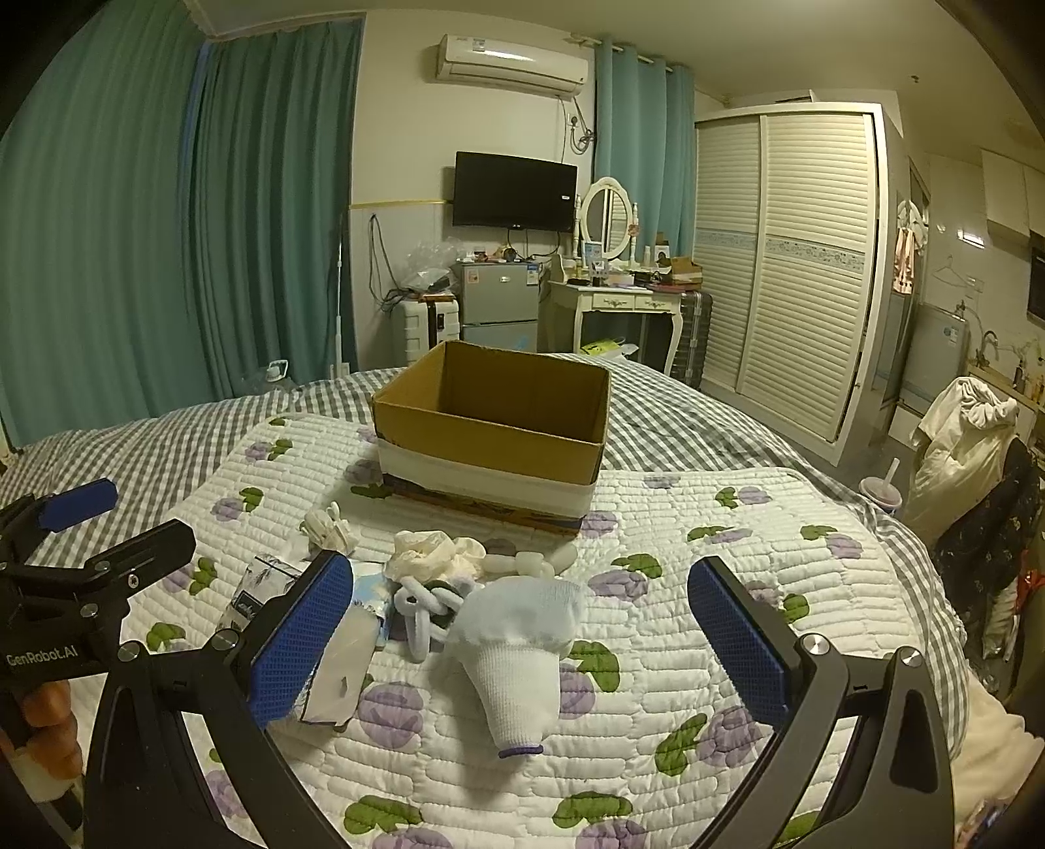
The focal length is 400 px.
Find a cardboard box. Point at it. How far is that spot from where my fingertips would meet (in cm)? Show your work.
Where the fingertips would meet: pixel (525, 549), depth ≈ 12.9 cm
Cardboard box: pixel (502, 434), depth ≈ 33.8 cm
Forward = object depth - fingertip depth = 33.8 - 12.9 = 20.9 cm
Right of the fingertips ≈ -1.8 cm
Down from the fingertips ≈ -4.0 cm
Distance = sqrt(forward^2 + right^2 + down^2) = sqrt(20.9^2 + (-1.8)^2 + (-4.0)^2) = 21.4 cm
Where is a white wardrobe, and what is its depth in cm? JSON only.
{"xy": [796, 228], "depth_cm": 163.2}
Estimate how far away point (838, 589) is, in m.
0.228
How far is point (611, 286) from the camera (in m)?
2.077
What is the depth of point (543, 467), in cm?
34.8
